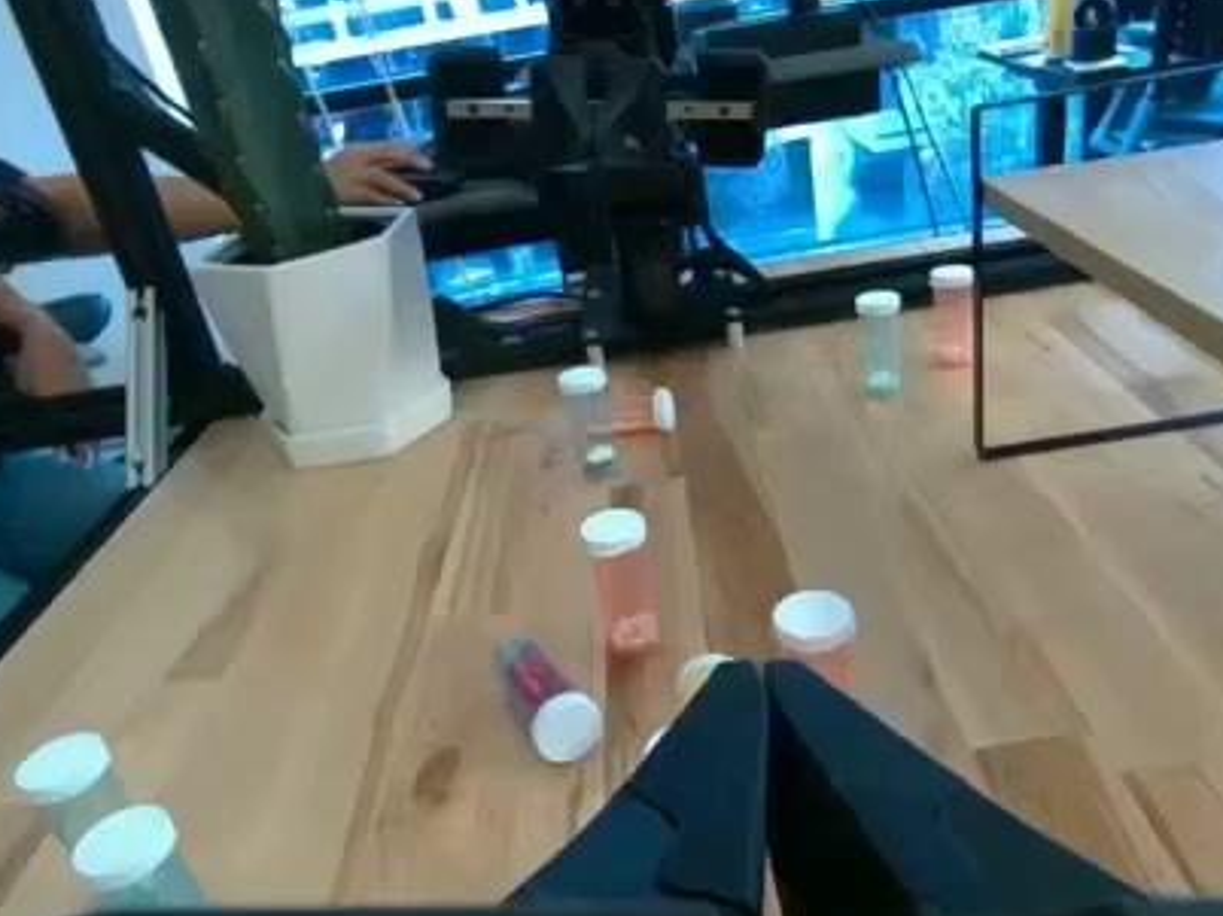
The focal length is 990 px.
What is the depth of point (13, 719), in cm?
45.2
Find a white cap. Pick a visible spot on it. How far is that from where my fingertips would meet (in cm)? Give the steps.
Where the fingertips would meet: at (777, 701), depth ≈ 10.9 cm
White cap: at (813, 616), depth ≈ 33.0 cm
Forward = object depth - fingertip depth = 33.0 - 10.9 = 22.1 cm
Right of the fingertips ≈ 3.4 cm
Down from the fingertips ≈ 0.9 cm
Distance = √(forward² + right² + down²) = √(22.1² + 3.4² + 0.9²) = 22.4 cm
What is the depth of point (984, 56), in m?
3.008
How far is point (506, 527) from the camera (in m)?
0.544
